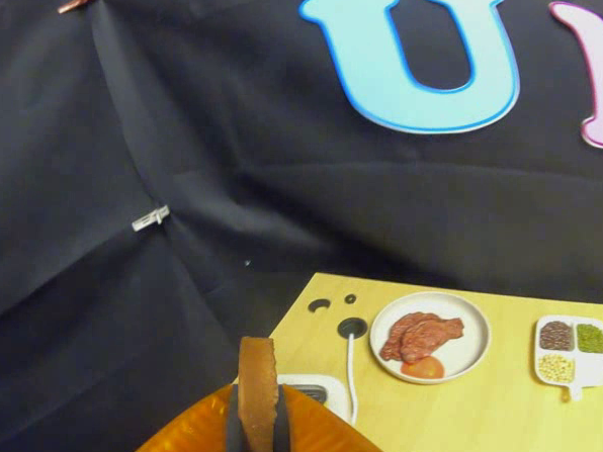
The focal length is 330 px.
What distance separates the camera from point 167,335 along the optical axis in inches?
31.81

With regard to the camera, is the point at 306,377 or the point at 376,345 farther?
the point at 376,345

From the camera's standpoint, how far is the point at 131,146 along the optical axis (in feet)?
2.430

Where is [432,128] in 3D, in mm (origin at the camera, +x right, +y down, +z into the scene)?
(219, -187, 500)

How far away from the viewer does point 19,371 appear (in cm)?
44.2

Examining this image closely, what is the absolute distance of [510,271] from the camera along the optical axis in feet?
1.872

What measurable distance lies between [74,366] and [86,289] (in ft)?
0.706

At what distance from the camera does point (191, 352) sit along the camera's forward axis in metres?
0.861

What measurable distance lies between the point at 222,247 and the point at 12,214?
56.3cm

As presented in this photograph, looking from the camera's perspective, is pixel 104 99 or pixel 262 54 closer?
pixel 262 54

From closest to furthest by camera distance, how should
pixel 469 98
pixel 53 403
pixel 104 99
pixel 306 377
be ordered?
pixel 306 377 → pixel 469 98 → pixel 53 403 → pixel 104 99

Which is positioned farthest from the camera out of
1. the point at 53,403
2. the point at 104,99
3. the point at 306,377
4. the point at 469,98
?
the point at 104,99

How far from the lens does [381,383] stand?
1.491ft

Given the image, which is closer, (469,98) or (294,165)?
(469,98)

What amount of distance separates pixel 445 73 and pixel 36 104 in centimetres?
78.4

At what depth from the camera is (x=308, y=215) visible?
0.748 meters

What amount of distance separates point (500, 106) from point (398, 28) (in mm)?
205

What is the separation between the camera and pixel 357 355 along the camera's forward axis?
20.53 inches

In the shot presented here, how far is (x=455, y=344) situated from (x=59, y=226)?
2.676 ft

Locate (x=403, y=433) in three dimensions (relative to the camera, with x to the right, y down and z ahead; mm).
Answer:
(154, 322, 360)

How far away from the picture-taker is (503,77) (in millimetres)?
384

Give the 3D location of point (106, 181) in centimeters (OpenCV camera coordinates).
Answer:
(-45.6, -13.4, 68.7)

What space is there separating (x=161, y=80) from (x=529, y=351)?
971 mm
